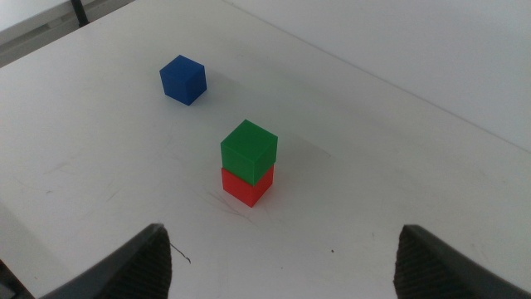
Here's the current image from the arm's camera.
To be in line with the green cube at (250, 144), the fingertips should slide 0.03m to the left.
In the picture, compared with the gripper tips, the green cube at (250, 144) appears higher.
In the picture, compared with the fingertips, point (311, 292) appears lower.
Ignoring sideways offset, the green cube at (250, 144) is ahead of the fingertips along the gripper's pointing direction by 0.32m.
